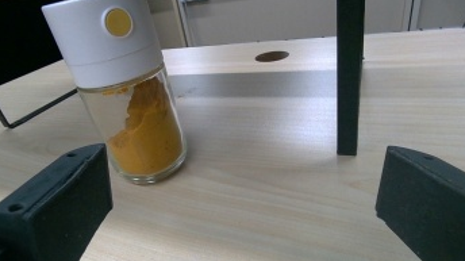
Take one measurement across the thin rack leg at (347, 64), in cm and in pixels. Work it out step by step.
Actual size ≈ 1.2 cm
Edges: (337, 64), (361, 64)
Apparent size = 361 - 337 = 24 px
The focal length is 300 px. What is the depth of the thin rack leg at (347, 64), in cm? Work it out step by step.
Distance = focal length * actual size / apparent size = 300 * 1.2 / 24 = 15.0 cm
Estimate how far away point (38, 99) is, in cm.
39.5
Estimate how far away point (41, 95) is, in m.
0.409
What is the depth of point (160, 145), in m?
0.184
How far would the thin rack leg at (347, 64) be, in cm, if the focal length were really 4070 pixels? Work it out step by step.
Distance = focal length * actual size / apparent size = 4070 * 1.2 / 24 = 203.5 cm
